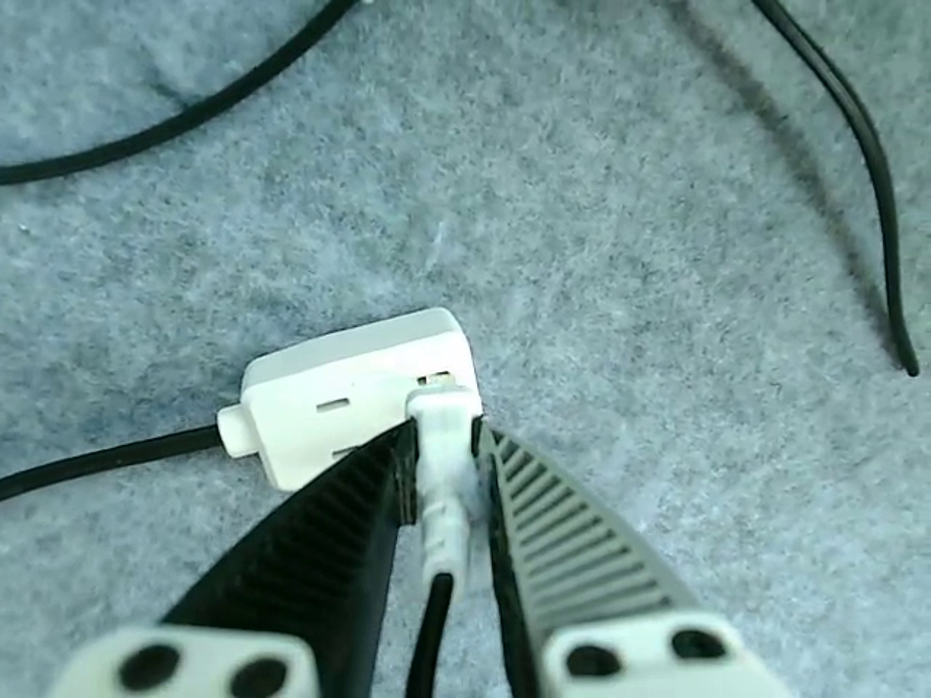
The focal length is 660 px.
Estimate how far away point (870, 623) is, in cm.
22.0
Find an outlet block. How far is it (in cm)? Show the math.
Position in the image: (342, 393)
Endpoints: (225, 445), (467, 345)
Size in pixels = sqrt((467 - 225)**2 + (445 - 345)**2) = 262 px
True size ~ 5.6 cm
Depth = focal length * true size / size in pixels = 660 * 5.6 / 262 = 14.1 cm
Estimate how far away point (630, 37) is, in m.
0.138
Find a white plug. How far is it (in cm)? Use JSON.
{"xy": [442, 486], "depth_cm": 12.2}
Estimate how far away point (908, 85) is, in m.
0.155
